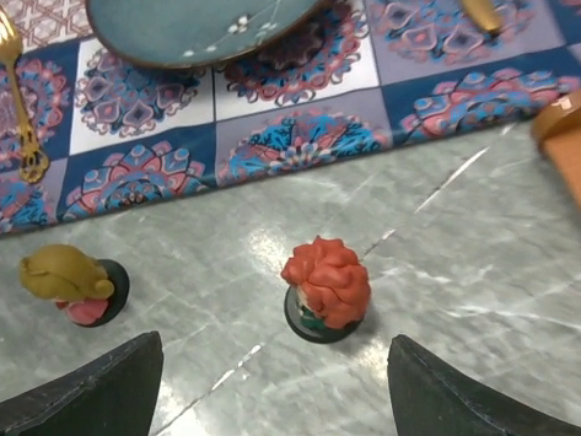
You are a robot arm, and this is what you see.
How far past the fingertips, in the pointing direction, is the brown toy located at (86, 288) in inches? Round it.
Roughly 4 in.
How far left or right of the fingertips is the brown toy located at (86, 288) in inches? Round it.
My estimate is 4 in left.
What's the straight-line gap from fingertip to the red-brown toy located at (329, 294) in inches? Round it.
My estimate: 3 in.
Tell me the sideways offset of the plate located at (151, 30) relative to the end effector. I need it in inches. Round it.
From here, 4 in left.
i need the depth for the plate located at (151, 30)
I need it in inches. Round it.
Estimated at 15 in.
